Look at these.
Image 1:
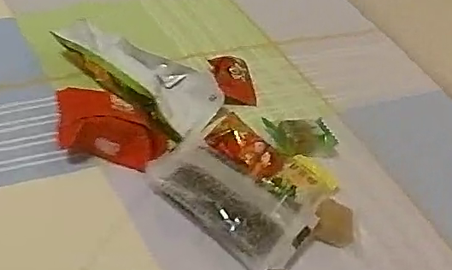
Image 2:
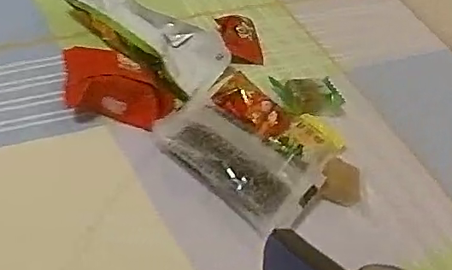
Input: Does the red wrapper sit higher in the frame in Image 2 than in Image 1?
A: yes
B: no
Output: A
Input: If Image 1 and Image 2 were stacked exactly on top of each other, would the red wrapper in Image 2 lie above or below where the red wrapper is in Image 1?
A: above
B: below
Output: A
